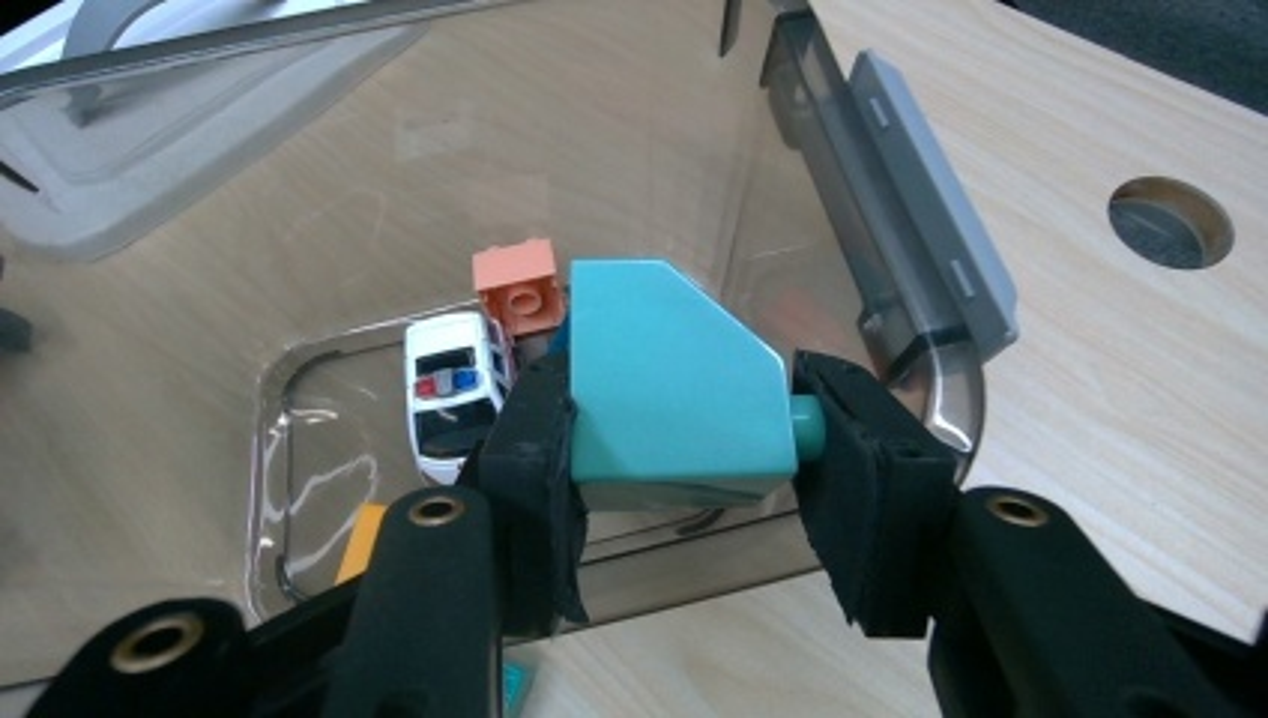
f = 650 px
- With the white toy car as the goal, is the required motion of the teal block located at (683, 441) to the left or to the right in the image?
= left
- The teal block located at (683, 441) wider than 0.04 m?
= No
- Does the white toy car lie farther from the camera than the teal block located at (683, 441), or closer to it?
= farther
